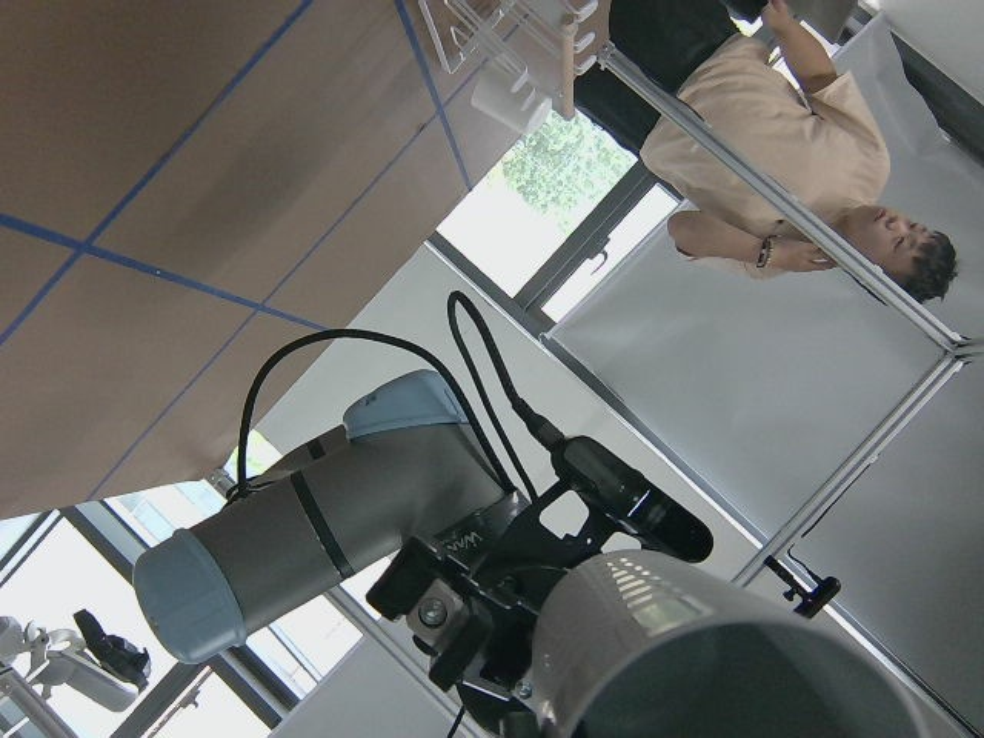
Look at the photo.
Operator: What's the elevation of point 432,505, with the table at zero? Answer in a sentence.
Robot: Relative to the table, the height of point 432,505 is 0.406 m.
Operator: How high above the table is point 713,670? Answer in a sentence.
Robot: Relative to the table, the height of point 713,670 is 0.497 m.
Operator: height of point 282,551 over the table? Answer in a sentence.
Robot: Measured up from the table, point 282,551 is at 0.364 m.
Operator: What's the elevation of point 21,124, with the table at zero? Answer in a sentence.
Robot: Point 21,124 is 0.000 m above the table.
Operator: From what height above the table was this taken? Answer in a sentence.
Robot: The camera is 0.419 m above the table.
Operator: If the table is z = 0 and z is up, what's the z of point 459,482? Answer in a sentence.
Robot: Relative to the table, the height of point 459,482 is 0.409 m.
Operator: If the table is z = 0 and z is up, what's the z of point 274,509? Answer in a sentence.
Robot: Relative to the table, the height of point 274,509 is 0.342 m.
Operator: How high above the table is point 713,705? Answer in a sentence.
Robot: Relative to the table, the height of point 713,705 is 0.502 m.
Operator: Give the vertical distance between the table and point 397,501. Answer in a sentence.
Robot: Relative to the table, the height of point 397,501 is 0.390 m.
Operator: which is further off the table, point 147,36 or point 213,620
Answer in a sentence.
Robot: Of point 147,36 and point 213,620, point 213,620 is higher.
